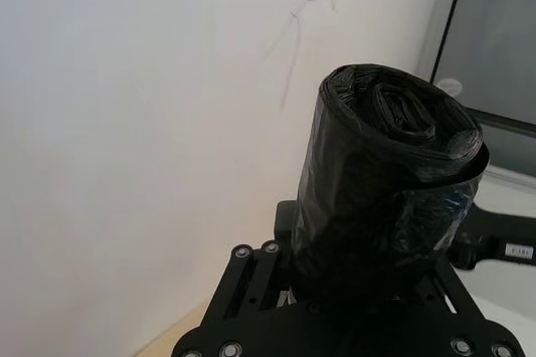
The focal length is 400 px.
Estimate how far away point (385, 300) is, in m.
0.126
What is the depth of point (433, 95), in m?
0.123
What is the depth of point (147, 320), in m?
0.394
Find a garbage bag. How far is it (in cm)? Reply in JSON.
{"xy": [398, 157], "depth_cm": 9.3}
